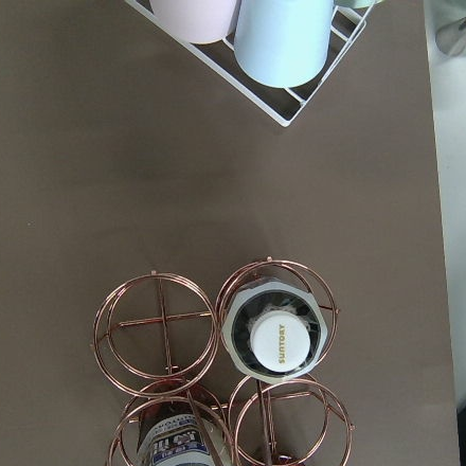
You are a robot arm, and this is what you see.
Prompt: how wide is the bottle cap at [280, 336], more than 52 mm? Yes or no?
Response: No

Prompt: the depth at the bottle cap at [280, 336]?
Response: I'd estimate 251 mm.

